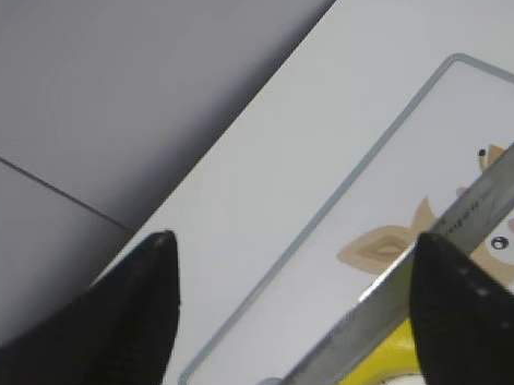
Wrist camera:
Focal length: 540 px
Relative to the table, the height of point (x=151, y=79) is 4.0 inches.
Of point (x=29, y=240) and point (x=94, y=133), point (x=29, y=240) is lower.
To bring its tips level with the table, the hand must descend 12.0 inches.
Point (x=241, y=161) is 0.0 inches above the table.
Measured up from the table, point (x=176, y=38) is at 4.5 inches.
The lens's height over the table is 16.3 inches.
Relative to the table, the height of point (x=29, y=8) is 9.1 inches.
